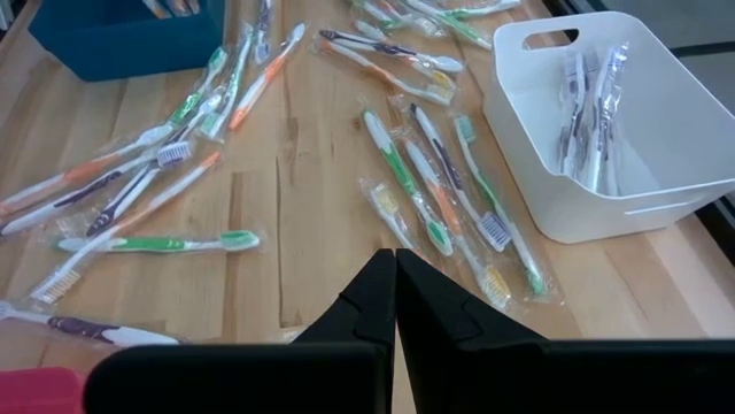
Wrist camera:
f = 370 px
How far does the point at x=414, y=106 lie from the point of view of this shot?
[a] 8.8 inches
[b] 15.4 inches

[b] 15.4 inches

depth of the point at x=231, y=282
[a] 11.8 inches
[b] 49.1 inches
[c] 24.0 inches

[a] 11.8 inches

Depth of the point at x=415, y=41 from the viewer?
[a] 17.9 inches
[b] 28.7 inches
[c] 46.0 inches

[a] 17.9 inches

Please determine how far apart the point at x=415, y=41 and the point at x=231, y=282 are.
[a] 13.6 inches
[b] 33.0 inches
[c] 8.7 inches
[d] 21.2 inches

[a] 13.6 inches

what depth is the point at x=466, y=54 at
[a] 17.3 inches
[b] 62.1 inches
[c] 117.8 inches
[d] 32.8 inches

[a] 17.3 inches

